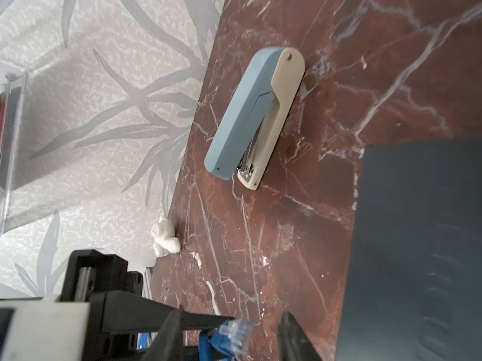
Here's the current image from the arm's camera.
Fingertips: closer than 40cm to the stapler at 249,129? Yep.
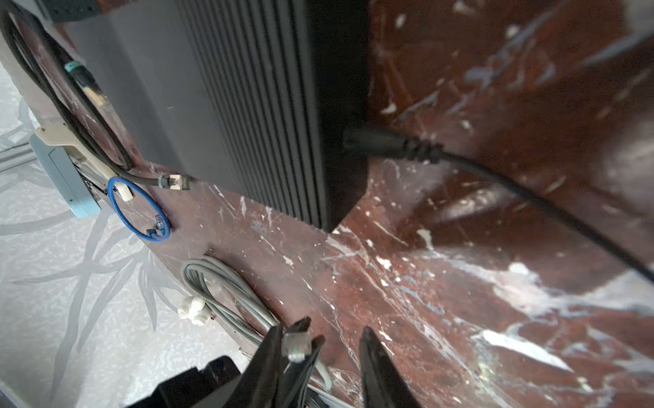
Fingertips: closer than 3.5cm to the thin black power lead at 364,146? Nope.
